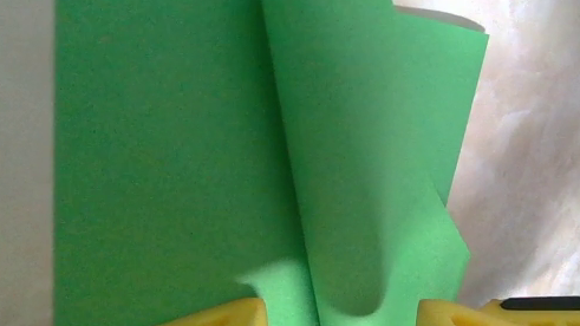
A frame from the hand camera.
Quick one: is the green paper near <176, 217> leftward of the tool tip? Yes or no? Yes.
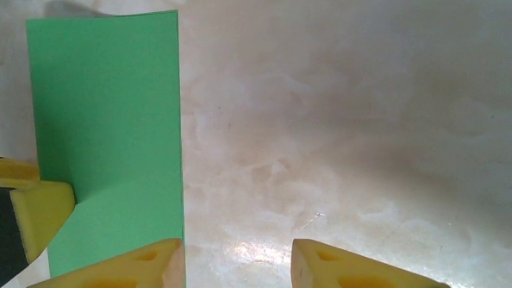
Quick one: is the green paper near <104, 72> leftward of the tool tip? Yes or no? Yes.
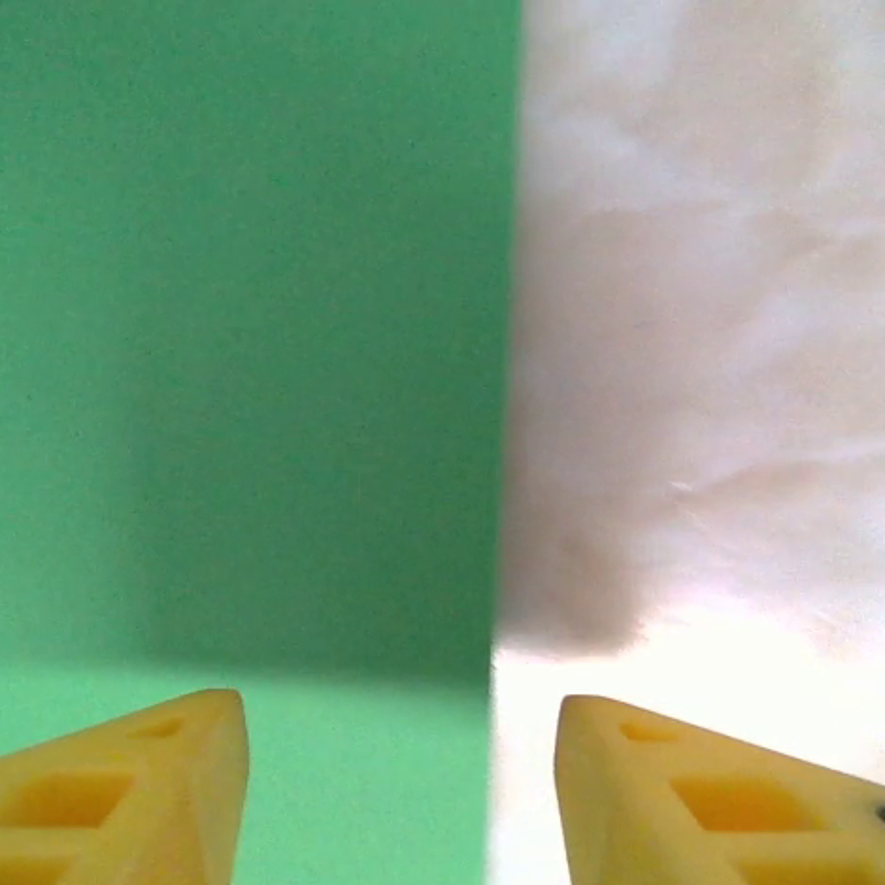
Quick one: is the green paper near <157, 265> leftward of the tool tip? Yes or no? Yes.
